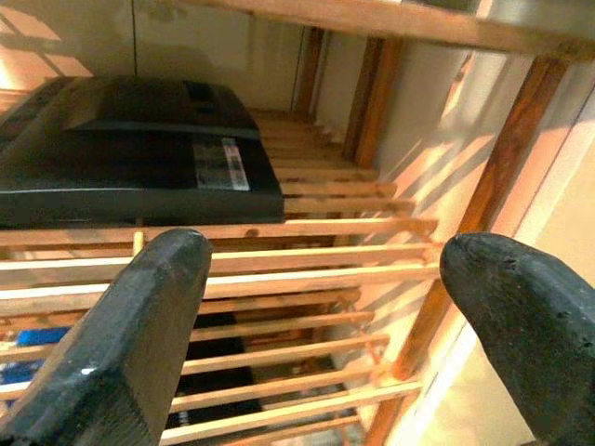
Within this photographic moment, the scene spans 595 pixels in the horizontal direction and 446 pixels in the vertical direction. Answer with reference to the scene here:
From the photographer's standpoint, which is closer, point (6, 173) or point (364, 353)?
point (6, 173)

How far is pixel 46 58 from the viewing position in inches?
22.39

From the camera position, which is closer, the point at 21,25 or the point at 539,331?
the point at 539,331

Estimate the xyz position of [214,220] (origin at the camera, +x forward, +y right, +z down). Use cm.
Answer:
(32.2, -7.1, 0.2)

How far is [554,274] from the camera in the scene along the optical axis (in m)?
0.07

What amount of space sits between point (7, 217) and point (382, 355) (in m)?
0.45

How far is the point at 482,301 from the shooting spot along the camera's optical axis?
0.09 metres

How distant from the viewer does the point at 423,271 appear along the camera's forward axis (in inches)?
13.39

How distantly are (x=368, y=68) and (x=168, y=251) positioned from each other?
497mm

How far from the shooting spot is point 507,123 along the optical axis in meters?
0.30

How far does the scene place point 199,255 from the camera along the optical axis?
0.304ft

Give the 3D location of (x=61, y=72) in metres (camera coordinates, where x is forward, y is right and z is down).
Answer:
(0.583, -0.367, -0.227)

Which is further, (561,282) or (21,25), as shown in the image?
(21,25)

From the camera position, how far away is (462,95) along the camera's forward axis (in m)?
0.37

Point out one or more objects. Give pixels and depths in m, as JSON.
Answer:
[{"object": "slats", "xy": [186, 237], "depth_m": 0.089}]

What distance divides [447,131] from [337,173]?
0.16 meters

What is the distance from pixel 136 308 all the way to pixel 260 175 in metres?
0.28

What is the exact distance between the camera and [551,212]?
0.927 feet
